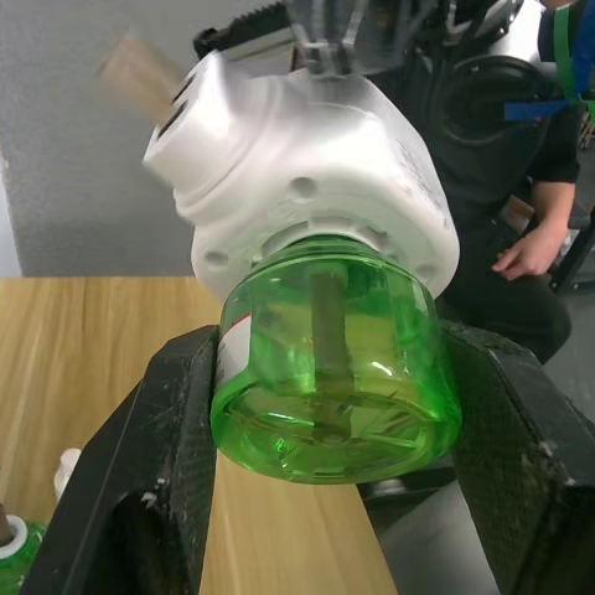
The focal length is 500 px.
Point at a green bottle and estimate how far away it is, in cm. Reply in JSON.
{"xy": [335, 393], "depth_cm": 7.0}
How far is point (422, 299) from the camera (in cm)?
8.6
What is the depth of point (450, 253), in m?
0.10
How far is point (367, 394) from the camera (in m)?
0.07
